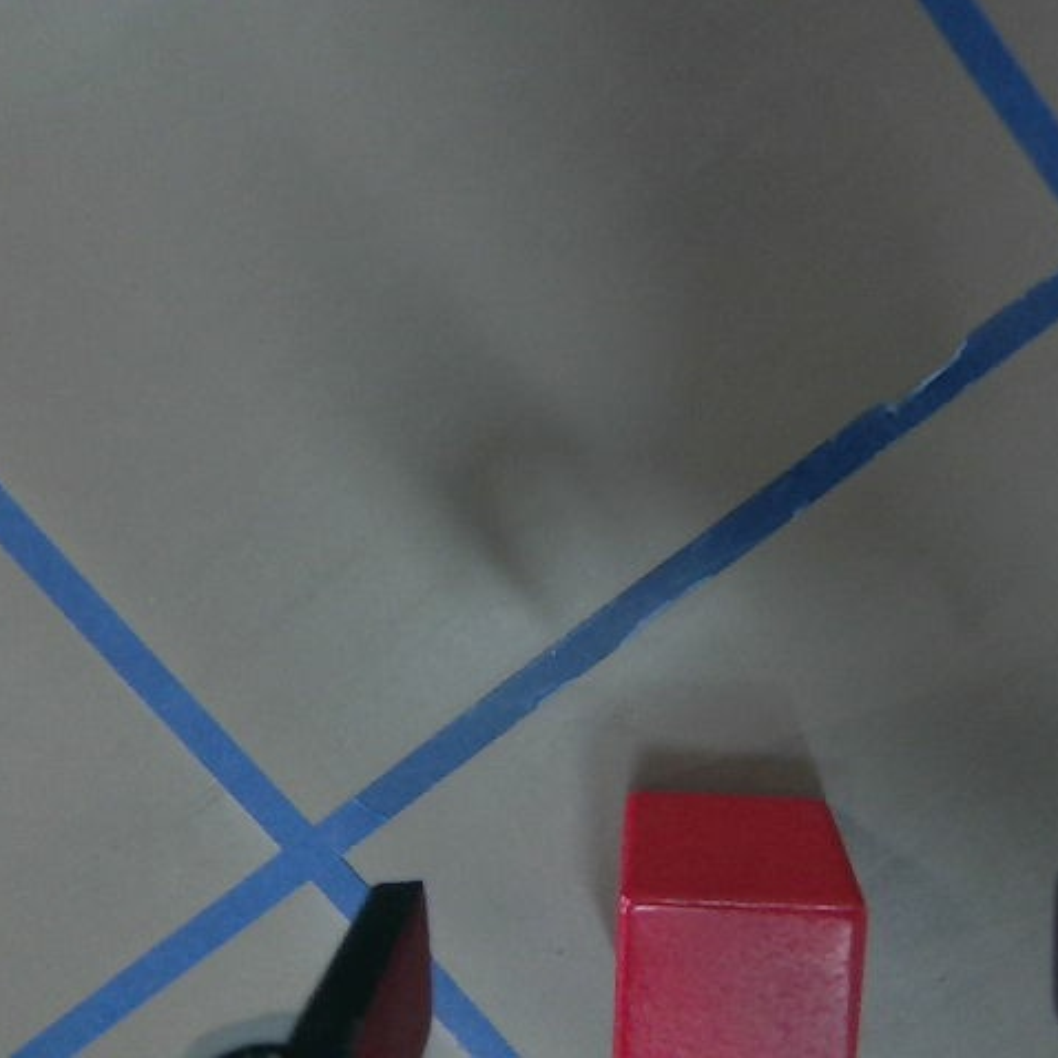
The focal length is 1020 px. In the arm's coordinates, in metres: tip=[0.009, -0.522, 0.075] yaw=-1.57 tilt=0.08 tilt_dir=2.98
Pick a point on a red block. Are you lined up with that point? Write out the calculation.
Red block: pixel (738, 913)
Going straight down, the gripper lands at: (712, 714)
Offset right in the picture ≈ 0.003 m
Offset up in the picture ≈ -0.021 m
Picture right, in the arm's axes = (cos(yaw), sin(yaw)) = (cos(-1.57), sin(-1.57)) = (0.001, -1.000)
Picture up, in the arm's axes = (-sin(yaw), cos(yaw)) = (1.000, 0.001)
Move = offset right × picture right + offset up × picture up = 0.003 × (0.001, -1.000) + (-0.021) × (1.000, 0.001) = (-0.021, -0.003) m
New position = tip + move = (0.009, -0.522) + (-0.021, -0.003) = (-0.012, -0.525) m
Length of the move = √((-0.021)² + (-0.003)²) = 0.021 m
Lined up (within 0.02 m)? 0.021 ≥ 0.02, so no
